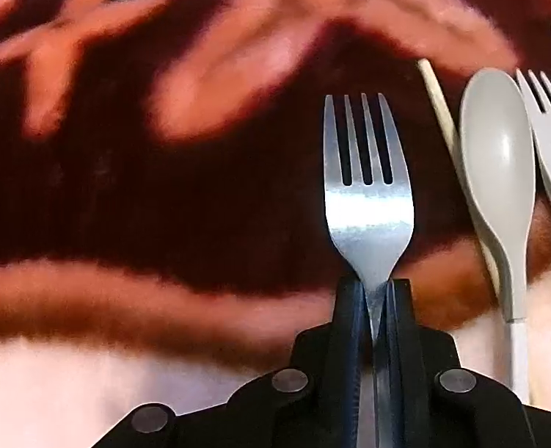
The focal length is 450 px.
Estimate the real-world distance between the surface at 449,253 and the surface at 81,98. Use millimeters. It's about 144 mm.
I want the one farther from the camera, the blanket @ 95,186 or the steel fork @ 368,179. I think the blanket.
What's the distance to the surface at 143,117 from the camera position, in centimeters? It's roughly 15.6 cm from the lens.
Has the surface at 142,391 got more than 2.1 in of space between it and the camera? Yes.
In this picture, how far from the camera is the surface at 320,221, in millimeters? Close to 139 mm.
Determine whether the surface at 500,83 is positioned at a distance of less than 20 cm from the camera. Yes.
